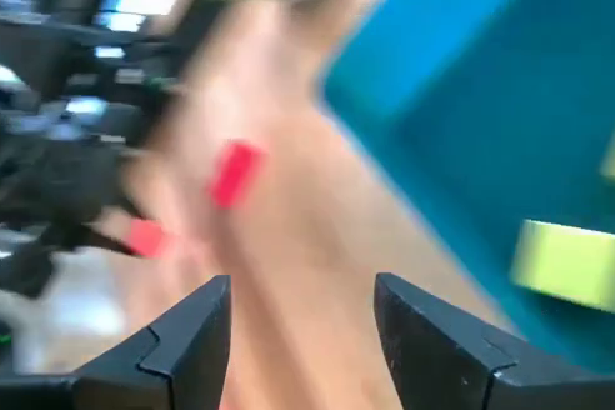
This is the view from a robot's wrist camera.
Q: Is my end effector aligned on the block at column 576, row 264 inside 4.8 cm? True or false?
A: False.
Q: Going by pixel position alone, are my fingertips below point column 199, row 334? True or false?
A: False.
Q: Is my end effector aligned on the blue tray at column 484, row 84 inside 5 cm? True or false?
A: False.
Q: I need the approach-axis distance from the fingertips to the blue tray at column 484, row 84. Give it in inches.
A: 6.0 in.
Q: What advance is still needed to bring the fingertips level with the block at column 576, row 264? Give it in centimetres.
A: 5.0 cm.
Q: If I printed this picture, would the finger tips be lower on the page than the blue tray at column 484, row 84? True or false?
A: True.
